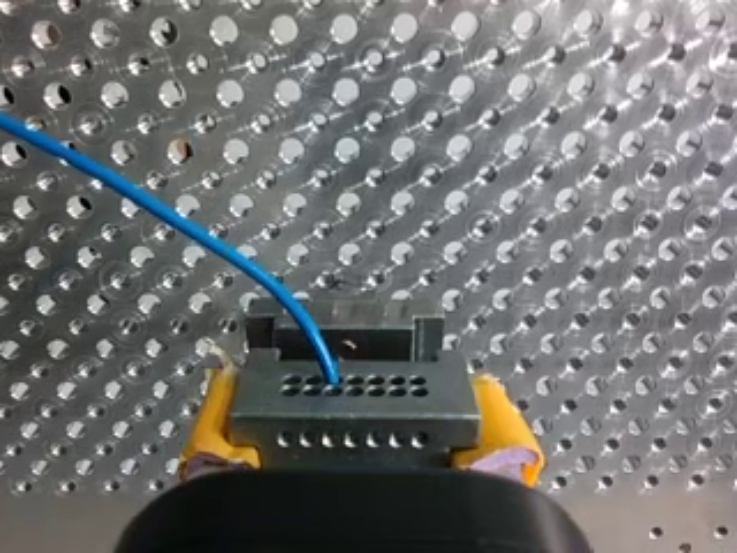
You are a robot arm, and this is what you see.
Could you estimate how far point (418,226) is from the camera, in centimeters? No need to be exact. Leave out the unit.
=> 26
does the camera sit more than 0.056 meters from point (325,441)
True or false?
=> true
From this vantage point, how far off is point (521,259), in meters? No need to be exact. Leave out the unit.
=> 0.27
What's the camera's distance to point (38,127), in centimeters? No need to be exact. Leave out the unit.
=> 25
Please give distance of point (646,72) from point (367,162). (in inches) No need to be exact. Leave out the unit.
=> 4
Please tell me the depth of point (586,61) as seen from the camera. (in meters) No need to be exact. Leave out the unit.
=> 0.24
